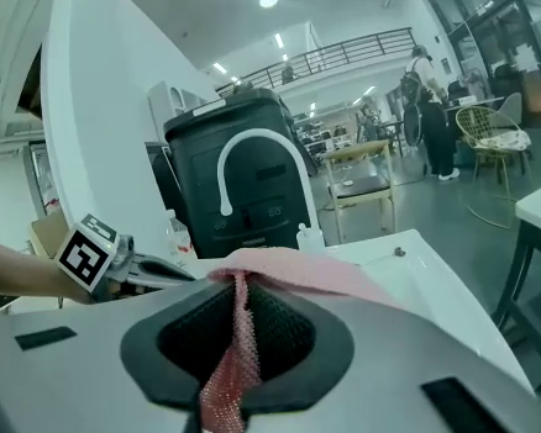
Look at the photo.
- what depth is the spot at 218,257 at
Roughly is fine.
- about 83 cm
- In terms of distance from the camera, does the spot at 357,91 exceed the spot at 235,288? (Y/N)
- Y
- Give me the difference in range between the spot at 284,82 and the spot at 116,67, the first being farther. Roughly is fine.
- about 436 cm
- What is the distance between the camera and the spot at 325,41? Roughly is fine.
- about 422 cm
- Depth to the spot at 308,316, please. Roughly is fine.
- about 7 cm
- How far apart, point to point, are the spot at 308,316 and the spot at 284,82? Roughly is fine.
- about 624 cm
